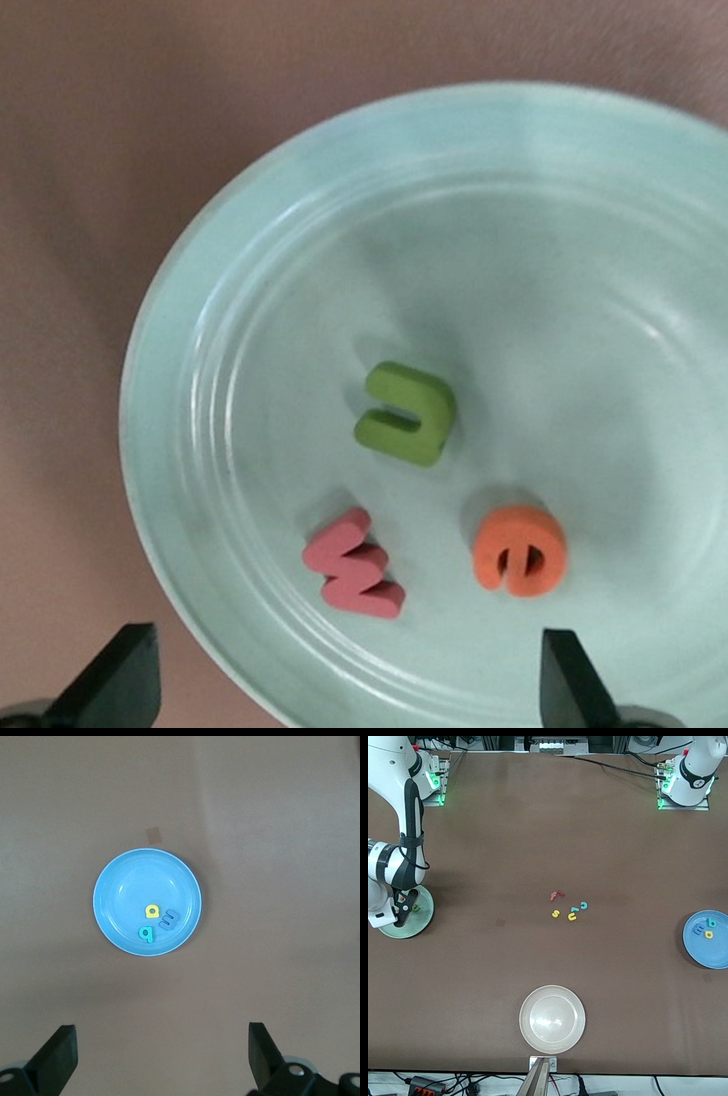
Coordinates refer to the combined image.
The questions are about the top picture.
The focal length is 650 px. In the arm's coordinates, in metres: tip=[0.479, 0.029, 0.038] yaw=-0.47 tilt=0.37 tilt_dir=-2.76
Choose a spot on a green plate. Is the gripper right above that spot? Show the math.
Green plate: pixel (696, 233)
Going straight down, the gripper lands at: (387, 566)
Gap right in the picture ~ 0.071 m
Gap up in the picture ~ 0.099 m
Picture right, in the arm's axes = (cos(yaw), sin(yaw)) = (cos(-0.47), sin(-0.47)) = (0.892, -0.453)
Picture up, in the arm's axes = (-sin(yaw), cos(yaw)) = (0.453, 0.892)
Move = gap right * picture right + gap up * picture up = 0.071 * (0.892, -0.453) + 0.099 * (0.453, 0.892) = (0.108, 0.056) m
New position = tip + move = (0.479, 0.029) + (0.108, 0.056) = (0.587, 0.085) m
Length of the move = sqrt(0.108**2 + 0.056**2) = 0.122 m
Lined up (within 0.02 m)? 0.122 >= 0.02, so no
